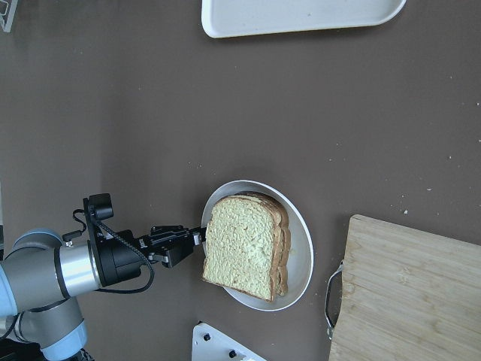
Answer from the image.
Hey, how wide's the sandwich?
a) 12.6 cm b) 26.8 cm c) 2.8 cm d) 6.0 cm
a
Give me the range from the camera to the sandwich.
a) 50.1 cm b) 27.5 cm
a
